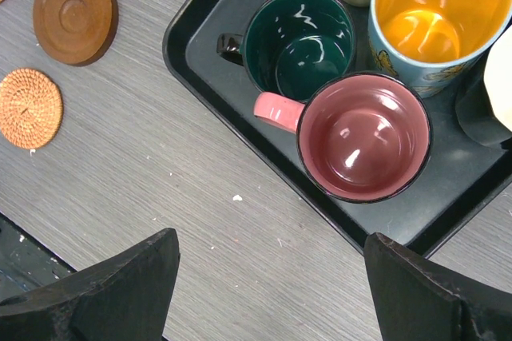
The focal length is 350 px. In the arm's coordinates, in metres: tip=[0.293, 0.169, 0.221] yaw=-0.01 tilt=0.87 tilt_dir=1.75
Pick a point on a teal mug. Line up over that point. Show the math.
Teal mug: at (292, 51)
Going straight down, the gripper lands at: (316, 210)
Gap right in the picture ≈ -0.024 m
Gap up in the picture ≈ 0.156 m
Picture right, in the arm's axes = (cos(yaw), sin(yaw)) = (cos(-0.01), sin(-0.01)) = (1.000, -0.010)
Picture up, in the arm's axes = (-sin(yaw), cos(yaw)) = (0.010, 1.000)
Move = gap right × picture right + gap up × picture up = -0.024 × (1.000, -0.010) + 0.156 × (0.010, 1.000) = (-0.022, 0.156) m
Goal = tip + move = (0.293, 0.169) + (-0.022, 0.156) = (0.271, 0.325) m
Length of the move = √((-0.022)² + 0.156²) = 0.158 m
Lined up before moving (within 0.02 m)? 0.158 ≥ 0.02, so no
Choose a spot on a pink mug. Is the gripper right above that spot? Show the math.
Pink mug: at (360, 125)
Going straight down, the gripper lands at: (316, 210)
Gap right in the picture ≈ 0.039 m
Gap up in the picture ≈ 0.065 m
Picture right, in the arm's axes = (cos(yaw), sin(yaw)) = (cos(-0.01), sin(-0.01)) = (1.000, -0.010)
Picture up, in the arm's axes = (-sin(yaw), cos(yaw)) = (0.010, 1.000)
Move = gap right × picture right + gap up × picture up = 0.039 × (1.000, -0.010) + 0.065 × (0.010, 1.000) = (0.040, 0.065) m
Goal = tip + move = (0.293, 0.169) + (0.040, 0.065) = (0.333, 0.234) m
Length of the move = √(0.040² + 0.065²) = 0.076 m
Lined up (within 0.02 m)? 0.076 ≥ 0.02, so no
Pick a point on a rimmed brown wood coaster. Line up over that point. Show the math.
Rimmed brown wood coaster: at (73, 23)
Going straight down, the gripper lands at: (316, 210)
Gap right in the picture ≈ -0.282 m
Gap up in the picture ≈ 0.214 m
Picture right, in the arm's axes = (cos(yaw), sin(yaw)) = (cos(-0.01), sin(-0.01)) = (1.000, -0.010)
Picture up, in the arm's axes = (-sin(yaw), cos(yaw)) = (0.010, 1.000)
Move = gap right × picture right + gap up × picture up = -0.282 × (1.000, -0.010) + 0.214 × (0.010, 1.000) = (-0.280, 0.217) m
Goal = tip + move = (0.293, 0.169) + (-0.280, 0.217) = (0.013, 0.386) m
Length of the move = √((-0.280)² + 0.217²) = 0.354 m
Lined up before moving (within 0.02 m)? 0.354 ≥ 0.02, so no
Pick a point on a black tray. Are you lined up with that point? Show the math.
Black tray: at (469, 172)
Going straight down, the gripper lands at: (316, 210)
Gap right in the picture ≈ 0.140 m
Gap up in the picture ≈ 0.036 m
Picture right, in the arm's axes = (cos(yaw), sin(yaw)) = (cos(-0.01), sin(-0.01)) = (1.000, -0.010)
Picture up, in the arm's axes = (-sin(yaw), cos(yaw)) = (0.010, 1.000)
Move = gap right × picture right + gap up × picture up = 0.140 × (1.000, -0.010) + 0.036 × (0.010, 1.000) = (0.140, 0.035) m
Goal = tip + move = (0.293, 0.169) + (0.140, 0.035) = (0.433, 0.204) m
Length of the move = √(0.140² + 0.035²) = 0.144 m
Lined up (within 0.02 m)? 0.144 ≥ 0.02, so no
